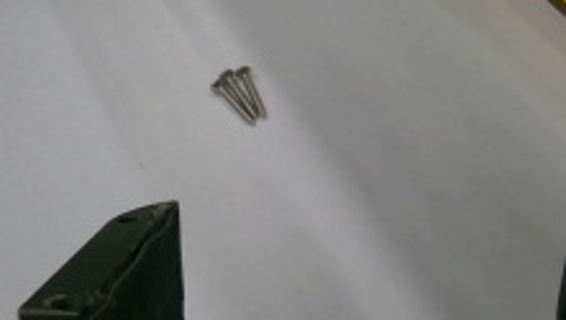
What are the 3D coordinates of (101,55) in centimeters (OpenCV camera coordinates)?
(-8.1, -4.6, 25.7)

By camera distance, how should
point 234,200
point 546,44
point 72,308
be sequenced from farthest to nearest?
point 546,44 → point 234,200 → point 72,308

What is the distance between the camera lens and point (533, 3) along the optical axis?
0.806 ft

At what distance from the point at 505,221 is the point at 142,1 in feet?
0.631

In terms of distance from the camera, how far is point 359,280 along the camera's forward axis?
0.187 metres

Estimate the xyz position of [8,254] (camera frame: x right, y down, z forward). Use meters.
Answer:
(-0.100, 0.035, 0.208)

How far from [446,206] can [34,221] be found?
0.504 feet

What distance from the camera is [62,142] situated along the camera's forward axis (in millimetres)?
233

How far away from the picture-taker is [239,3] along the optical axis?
0.265m

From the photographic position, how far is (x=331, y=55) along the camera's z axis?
242 mm

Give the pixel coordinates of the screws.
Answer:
(239, 90)

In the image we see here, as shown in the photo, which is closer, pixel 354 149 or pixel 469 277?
pixel 469 277

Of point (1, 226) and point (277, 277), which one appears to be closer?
point (277, 277)

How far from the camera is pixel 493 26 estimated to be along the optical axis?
0.790 feet

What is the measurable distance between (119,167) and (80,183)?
1.6 cm

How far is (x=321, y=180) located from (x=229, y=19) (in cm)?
9.6

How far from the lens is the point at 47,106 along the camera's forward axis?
24.4 cm

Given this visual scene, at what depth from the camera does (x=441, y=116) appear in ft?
0.717
